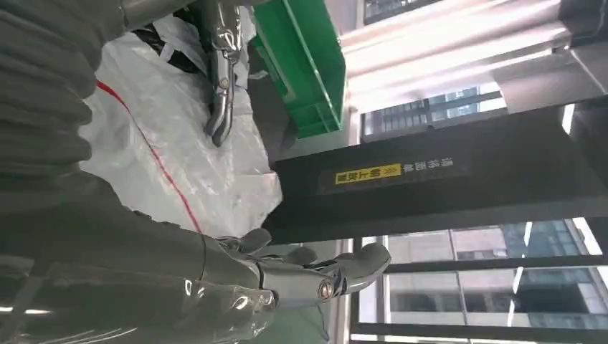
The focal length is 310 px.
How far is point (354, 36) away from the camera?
3.619 metres
